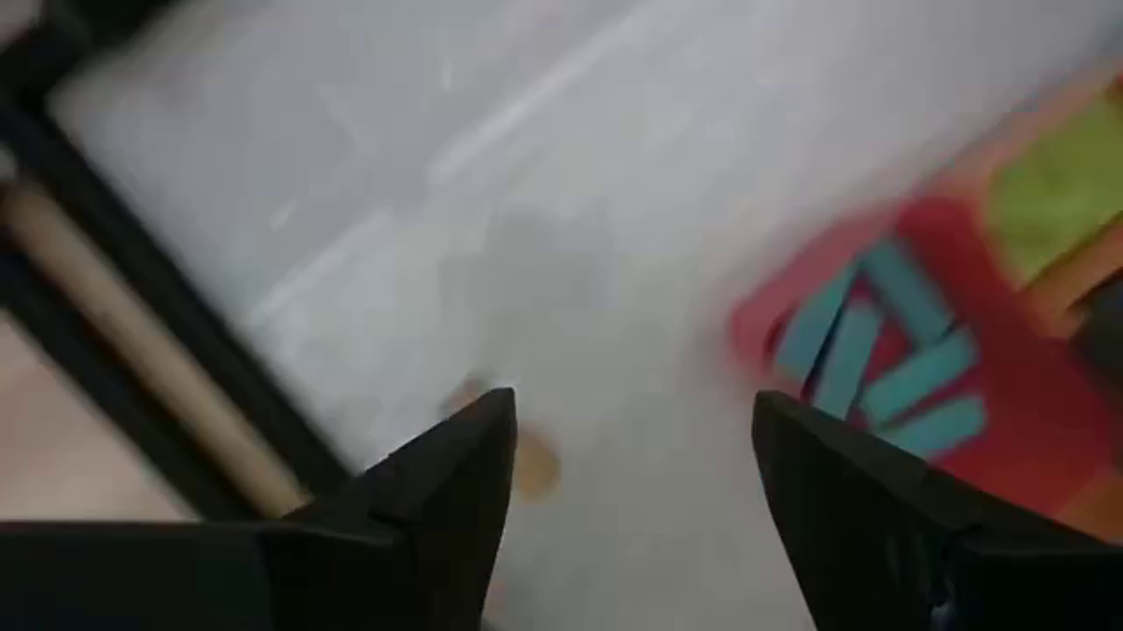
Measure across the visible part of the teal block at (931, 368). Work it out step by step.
Actual size ≈ 7.6 cm
Edges: (863, 411), (972, 343)
Size in the image = √((972 - 863)² + (411 - 343)²) = 128 px
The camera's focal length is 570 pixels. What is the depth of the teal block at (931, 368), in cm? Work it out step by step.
Distance from the camera = focal length × actual size / size in the image = 570 × 7.6 / 128 = 33.8 cm
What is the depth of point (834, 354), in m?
0.330
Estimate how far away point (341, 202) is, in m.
0.311
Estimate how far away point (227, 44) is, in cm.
29.5
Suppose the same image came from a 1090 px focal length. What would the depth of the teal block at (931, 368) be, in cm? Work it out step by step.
Distance from the camera = focal length × actual size / size in the image = 1090 × 7.6 / 128 = 64.7 cm
